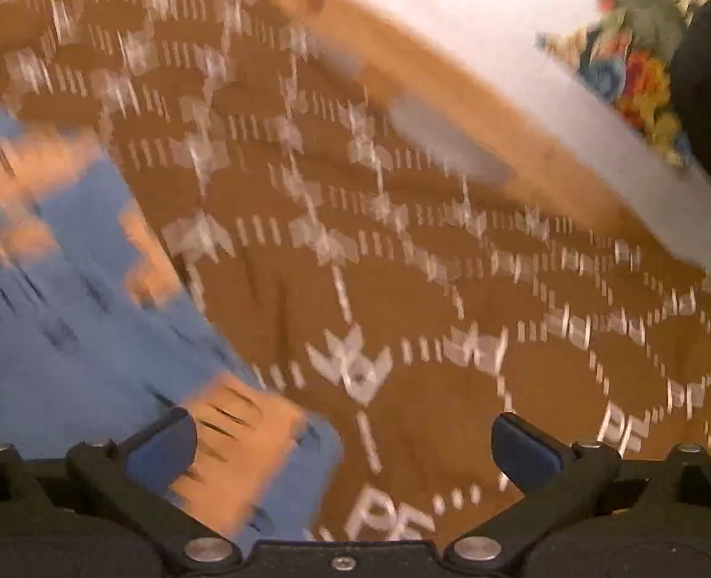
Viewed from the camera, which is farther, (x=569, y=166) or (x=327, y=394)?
(x=569, y=166)

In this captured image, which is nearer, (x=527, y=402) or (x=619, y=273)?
(x=527, y=402)

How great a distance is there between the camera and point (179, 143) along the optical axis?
28.6 cm

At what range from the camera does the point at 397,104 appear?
0.449m

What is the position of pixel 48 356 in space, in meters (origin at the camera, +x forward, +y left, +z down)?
(0.138, 0.111, 0.024)

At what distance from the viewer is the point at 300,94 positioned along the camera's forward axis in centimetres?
40.4

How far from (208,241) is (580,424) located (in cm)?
21.9

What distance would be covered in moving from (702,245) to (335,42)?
516 millimetres

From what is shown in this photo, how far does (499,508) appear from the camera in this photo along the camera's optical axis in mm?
182

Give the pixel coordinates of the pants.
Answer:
(1,325)

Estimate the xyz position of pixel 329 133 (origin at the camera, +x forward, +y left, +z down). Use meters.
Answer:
(0.392, 0.022, -0.139)

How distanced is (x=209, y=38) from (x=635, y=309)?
17.15 inches

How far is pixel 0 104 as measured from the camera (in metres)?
0.216

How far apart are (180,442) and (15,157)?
187 mm

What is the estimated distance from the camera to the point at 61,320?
0.151 meters

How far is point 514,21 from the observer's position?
44.8 cm

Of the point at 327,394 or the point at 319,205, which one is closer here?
the point at 327,394

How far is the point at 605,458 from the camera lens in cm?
7.9
